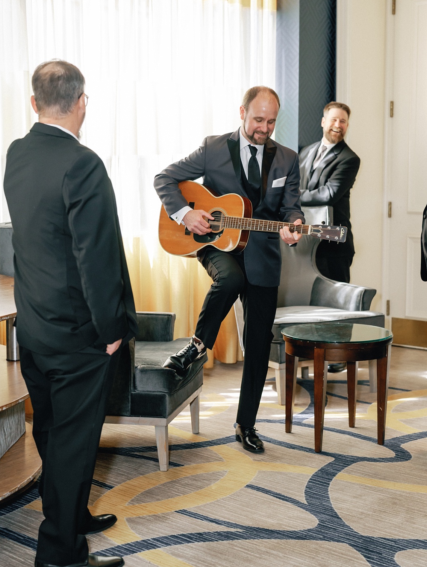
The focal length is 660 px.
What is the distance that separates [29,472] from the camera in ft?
8.19

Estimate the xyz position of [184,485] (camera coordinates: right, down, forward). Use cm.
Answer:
(-12, 83, 271)

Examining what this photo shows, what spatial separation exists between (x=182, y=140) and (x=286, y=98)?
96 centimetres

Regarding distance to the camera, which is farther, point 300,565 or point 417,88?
point 417,88

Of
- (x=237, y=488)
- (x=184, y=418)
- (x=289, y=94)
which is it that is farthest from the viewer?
(x=289, y=94)

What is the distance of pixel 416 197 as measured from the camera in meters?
5.24

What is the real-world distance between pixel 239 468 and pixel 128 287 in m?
1.24

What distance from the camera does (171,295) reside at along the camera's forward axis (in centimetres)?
445

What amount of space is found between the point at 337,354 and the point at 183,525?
1039 millimetres

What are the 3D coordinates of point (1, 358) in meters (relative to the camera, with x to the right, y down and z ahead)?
(-0.95, 0.33, 2.95)

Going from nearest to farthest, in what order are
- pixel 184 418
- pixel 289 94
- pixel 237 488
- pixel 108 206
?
1. pixel 108 206
2. pixel 237 488
3. pixel 184 418
4. pixel 289 94

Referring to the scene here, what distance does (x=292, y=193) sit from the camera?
10.0ft

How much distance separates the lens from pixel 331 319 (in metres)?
3.70

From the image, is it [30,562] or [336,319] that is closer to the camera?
[30,562]

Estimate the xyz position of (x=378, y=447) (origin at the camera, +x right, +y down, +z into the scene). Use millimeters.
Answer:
(774, 773, 3123)

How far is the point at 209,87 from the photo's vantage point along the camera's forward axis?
14.7 feet

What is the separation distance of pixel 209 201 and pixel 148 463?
1221 mm

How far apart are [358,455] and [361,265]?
8.19 feet

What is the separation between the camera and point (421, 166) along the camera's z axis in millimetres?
5200

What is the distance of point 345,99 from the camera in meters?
5.03

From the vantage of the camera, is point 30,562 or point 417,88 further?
point 417,88

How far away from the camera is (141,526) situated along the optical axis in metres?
2.37

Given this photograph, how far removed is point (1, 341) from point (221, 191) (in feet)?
4.97
